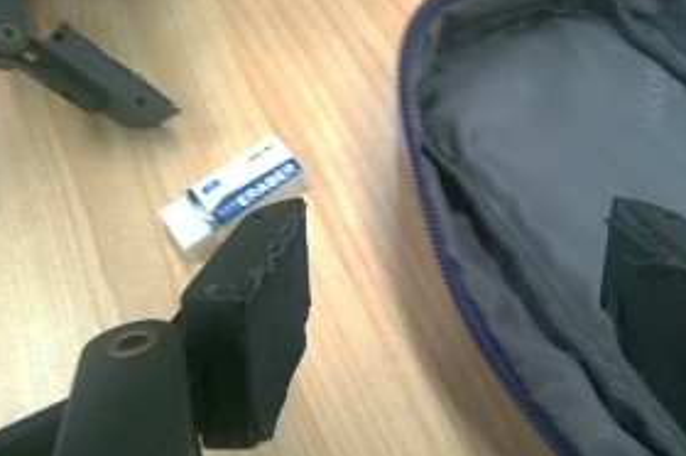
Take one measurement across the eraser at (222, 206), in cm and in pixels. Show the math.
Real size ≈ 4.3 cm
Edges: (174, 240), (293, 157)
Size in the image = sqrt((293 - 174)^2 + (240 - 157)^2) = 145 px
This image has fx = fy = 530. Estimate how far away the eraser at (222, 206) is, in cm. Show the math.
Distance from the camera = focal length * real size / size in the image = 530 * 4.3 / 145 = 15.7 cm
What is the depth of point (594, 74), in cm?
18.4
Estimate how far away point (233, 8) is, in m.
0.21
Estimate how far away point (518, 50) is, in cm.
18.5
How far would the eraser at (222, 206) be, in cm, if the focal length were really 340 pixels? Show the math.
Distance from the camera = focal length * real size / size in the image = 340 * 4.3 / 145 = 10.1 cm
